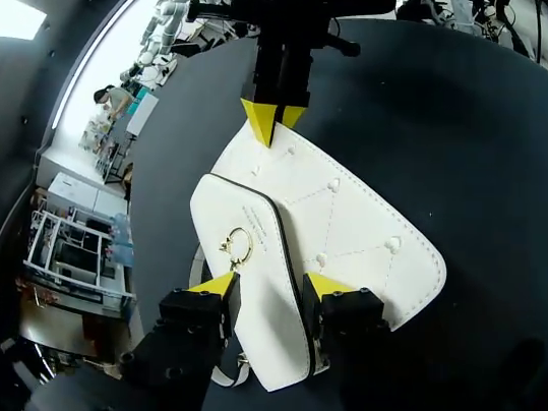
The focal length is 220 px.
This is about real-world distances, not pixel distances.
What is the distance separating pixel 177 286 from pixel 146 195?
37.0 centimetres

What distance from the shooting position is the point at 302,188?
0.14 meters

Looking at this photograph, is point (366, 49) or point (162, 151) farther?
point (162, 151)

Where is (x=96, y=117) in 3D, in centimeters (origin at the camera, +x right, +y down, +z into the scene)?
(-431.2, -210.4, 355.1)

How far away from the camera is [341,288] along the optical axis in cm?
9.4

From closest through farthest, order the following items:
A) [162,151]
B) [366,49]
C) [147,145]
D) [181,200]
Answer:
[366,49]
[181,200]
[162,151]
[147,145]

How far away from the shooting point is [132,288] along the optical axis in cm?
256.1

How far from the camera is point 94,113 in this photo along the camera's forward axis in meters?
3.48

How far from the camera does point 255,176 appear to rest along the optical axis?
173 millimetres

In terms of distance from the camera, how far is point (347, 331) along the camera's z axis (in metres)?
0.07

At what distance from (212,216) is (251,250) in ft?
0.20

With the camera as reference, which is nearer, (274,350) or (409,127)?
(274,350)

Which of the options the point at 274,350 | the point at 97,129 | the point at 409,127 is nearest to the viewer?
the point at 274,350

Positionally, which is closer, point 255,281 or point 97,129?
point 255,281

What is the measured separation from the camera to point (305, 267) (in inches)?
5.03

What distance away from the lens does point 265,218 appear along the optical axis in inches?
5.62

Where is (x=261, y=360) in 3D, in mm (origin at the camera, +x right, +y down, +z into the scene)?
(-8, 107, 121)

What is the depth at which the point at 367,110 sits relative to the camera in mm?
174

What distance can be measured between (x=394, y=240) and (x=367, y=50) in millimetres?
230

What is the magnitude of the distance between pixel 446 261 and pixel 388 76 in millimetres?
177

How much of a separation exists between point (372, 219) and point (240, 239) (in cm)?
9.3

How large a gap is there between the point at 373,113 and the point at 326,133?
5.1cm

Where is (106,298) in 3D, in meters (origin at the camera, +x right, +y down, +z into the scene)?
(-2.488, 1.415, 2.260)
